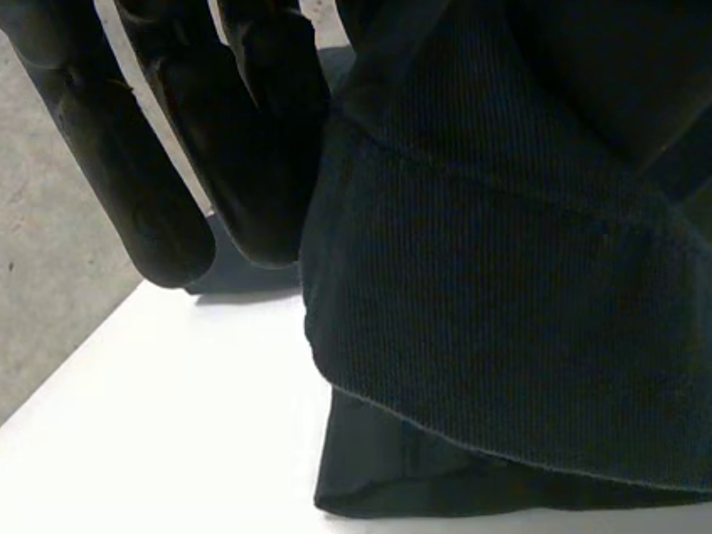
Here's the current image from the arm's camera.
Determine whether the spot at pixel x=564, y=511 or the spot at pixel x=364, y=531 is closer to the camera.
the spot at pixel x=564, y=511

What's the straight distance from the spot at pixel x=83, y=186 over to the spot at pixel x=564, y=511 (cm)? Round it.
approx. 58 cm

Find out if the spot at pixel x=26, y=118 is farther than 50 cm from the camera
yes

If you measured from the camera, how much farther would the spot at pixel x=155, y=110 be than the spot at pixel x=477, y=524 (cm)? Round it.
approx. 47 cm

